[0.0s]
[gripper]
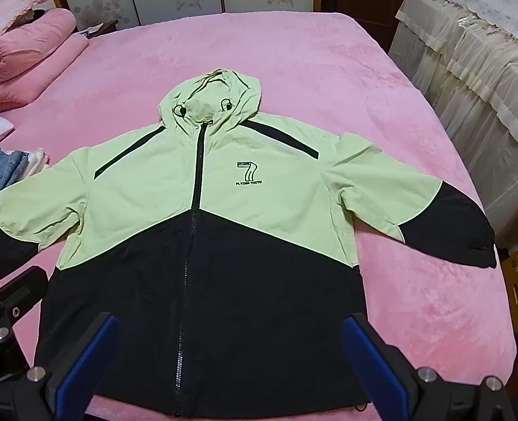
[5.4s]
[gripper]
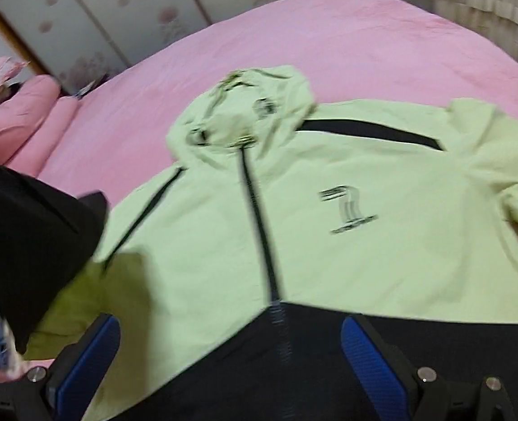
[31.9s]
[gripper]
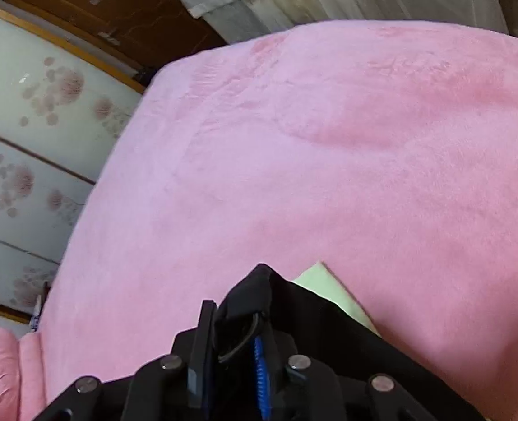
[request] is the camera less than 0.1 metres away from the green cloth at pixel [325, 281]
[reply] Nope.
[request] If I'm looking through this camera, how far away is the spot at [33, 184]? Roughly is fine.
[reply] 1.38 metres.
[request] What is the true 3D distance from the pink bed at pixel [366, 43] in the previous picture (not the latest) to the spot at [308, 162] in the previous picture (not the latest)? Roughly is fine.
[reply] 0.39 metres.
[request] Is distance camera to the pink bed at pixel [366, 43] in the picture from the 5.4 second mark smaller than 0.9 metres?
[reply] Yep.
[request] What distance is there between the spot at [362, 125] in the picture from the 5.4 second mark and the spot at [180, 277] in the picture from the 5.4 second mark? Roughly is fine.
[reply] 0.30 metres.
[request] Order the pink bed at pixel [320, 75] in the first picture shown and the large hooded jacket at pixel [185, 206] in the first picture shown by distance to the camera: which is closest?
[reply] The large hooded jacket.
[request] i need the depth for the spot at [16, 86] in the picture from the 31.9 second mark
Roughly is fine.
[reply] 1.04 metres.
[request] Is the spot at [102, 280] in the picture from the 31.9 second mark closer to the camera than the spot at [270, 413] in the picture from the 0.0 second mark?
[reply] Nope.
